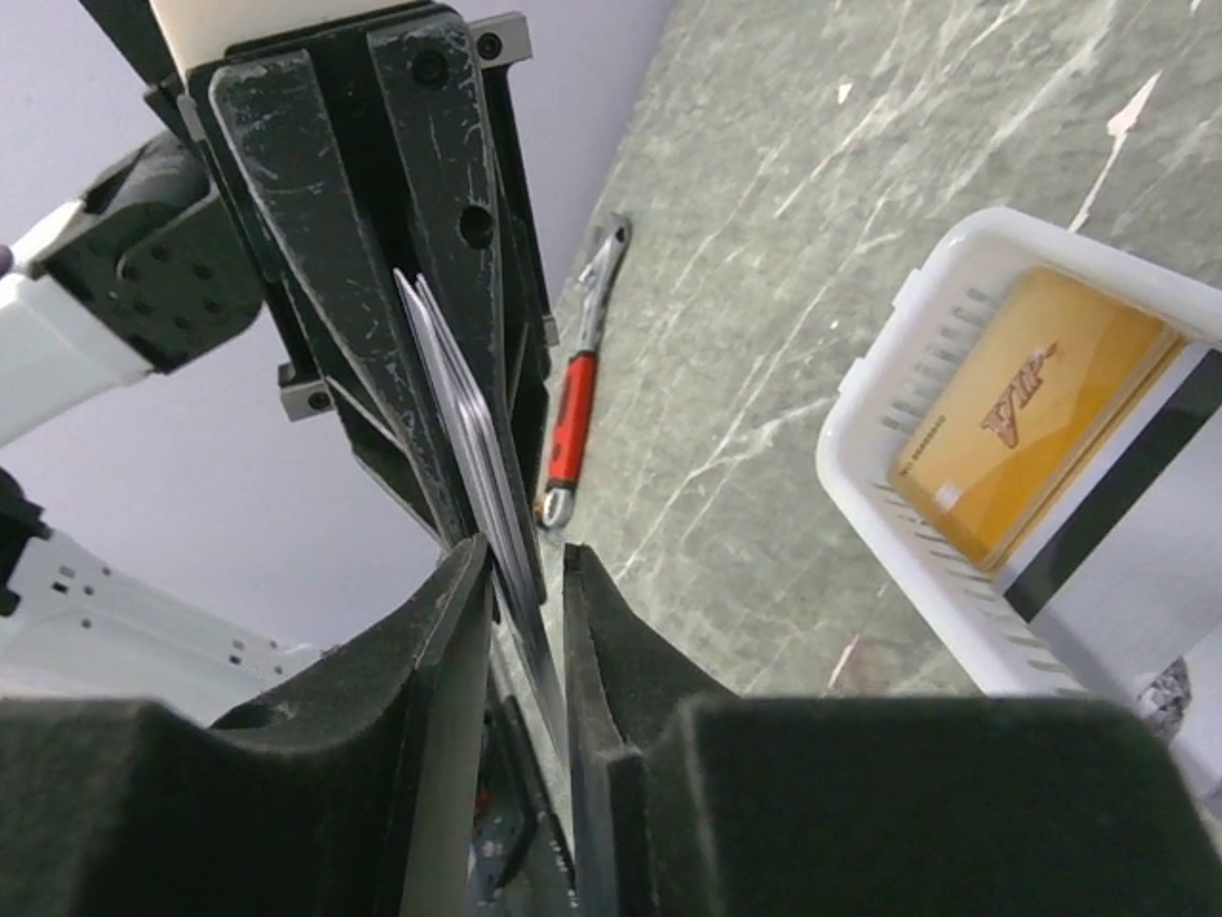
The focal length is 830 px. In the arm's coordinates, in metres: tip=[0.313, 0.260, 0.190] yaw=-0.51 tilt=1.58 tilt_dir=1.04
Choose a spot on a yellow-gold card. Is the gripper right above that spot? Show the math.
Yellow-gold card: pixel (1068, 354)
Where the gripper would land: (1171, 740)
Offset right in the image ≈ 0.034 m, after correcting for the viewing angle (in raw pixels, the point is left of the landing spot)
Offset up in the image ≈ 0.101 m
Image right, in the arm's axes = (cos(yaw), sin(yaw)) = (cos(-0.51), sin(-0.51)) = (0.873, -0.488)
Image up, in the arm's axes = (-sin(yaw), cos(yaw)) = (0.488, 0.873)
Move = offset right · image right + offset up · image up = 0.034 · (0.873, -0.488) + 0.101 · (0.488, 0.873) = (0.079, 0.072) m
Goal = tip + move = (0.313, 0.260) + (0.079, 0.072) = (0.392, 0.332) m
Length of the move = √(0.079² + 0.072²) = 0.107 m
Lined up (within 0.02 m)? 0.107 ≥ 0.02, so no
